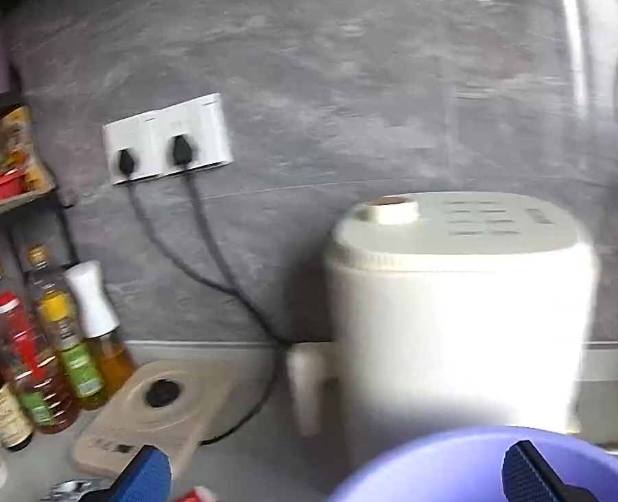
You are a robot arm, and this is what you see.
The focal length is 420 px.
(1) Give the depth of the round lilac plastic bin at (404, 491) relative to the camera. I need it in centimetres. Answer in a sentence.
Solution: Measured from the camera, the round lilac plastic bin at (404, 491) is 20.5 cm away.
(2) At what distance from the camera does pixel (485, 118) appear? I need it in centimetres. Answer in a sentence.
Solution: Looking through the camera, pixel (485, 118) is about 40.7 cm away.
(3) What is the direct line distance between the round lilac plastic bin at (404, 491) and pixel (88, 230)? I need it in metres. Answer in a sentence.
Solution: The round lilac plastic bin at (404, 491) and pixel (88, 230) are 0.568 m apart.
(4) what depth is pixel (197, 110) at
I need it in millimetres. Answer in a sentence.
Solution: Along the camera's viewing axis, pixel (197, 110) is 474 mm out.
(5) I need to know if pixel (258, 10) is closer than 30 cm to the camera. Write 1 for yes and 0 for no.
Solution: 0
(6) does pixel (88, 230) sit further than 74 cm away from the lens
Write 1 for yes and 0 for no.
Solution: 0
